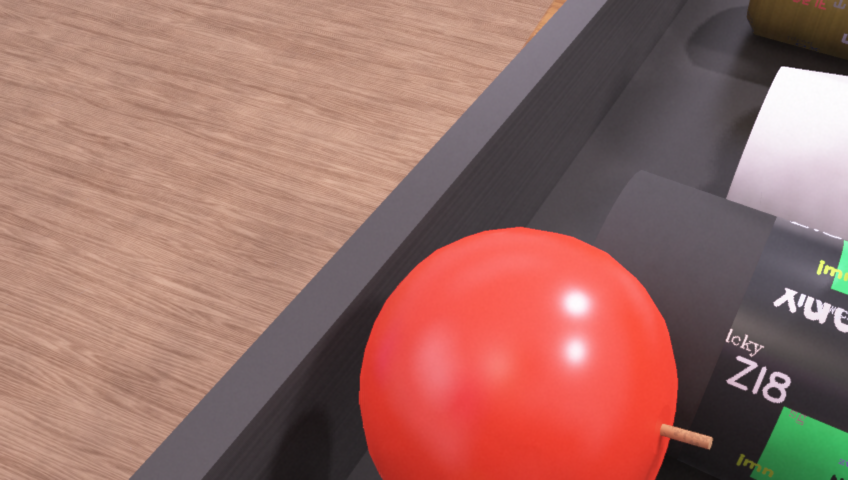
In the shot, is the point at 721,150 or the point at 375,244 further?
the point at 721,150

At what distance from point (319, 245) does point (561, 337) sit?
3.932 ft

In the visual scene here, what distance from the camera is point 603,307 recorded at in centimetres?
17.5

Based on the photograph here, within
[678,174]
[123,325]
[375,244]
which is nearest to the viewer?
[375,244]

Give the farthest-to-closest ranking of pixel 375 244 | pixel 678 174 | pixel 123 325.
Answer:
pixel 123 325 → pixel 678 174 → pixel 375 244

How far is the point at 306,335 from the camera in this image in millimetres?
208

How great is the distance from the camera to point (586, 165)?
1.207ft

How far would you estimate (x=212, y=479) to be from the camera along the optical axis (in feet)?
0.61

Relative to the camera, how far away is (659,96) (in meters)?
0.41

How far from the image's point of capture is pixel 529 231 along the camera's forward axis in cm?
19.5

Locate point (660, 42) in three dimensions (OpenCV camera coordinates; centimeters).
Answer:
(12.0, -10.0, 43.8)

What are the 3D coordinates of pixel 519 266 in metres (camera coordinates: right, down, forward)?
(0.020, 0.005, 0.178)

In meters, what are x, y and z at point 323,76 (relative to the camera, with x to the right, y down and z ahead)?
(-0.195, -0.318, 1.683)

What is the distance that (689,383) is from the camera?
0.22m

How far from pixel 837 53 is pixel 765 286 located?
0.25 meters

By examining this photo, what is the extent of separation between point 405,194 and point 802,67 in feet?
0.89

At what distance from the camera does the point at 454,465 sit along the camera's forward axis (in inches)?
6.66

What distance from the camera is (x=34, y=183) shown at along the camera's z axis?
144.8 cm

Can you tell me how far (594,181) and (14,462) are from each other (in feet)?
3.17

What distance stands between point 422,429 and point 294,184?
4.289 feet

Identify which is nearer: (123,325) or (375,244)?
(375,244)

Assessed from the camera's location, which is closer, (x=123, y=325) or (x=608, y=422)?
(x=608, y=422)

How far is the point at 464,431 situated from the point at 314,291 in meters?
0.07
